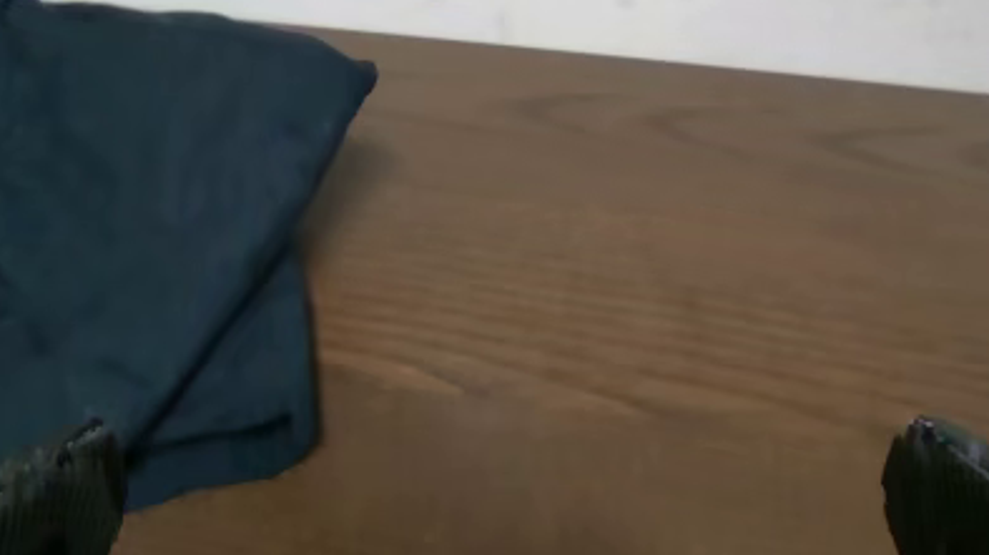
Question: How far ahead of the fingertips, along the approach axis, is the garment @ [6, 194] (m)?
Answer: 0.231 metres in the pointing direction.

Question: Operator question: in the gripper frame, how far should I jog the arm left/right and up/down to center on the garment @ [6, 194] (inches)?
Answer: You'd move 8.4 inches to the left and 3.4 inches down.

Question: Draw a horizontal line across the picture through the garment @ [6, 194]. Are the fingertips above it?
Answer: No.

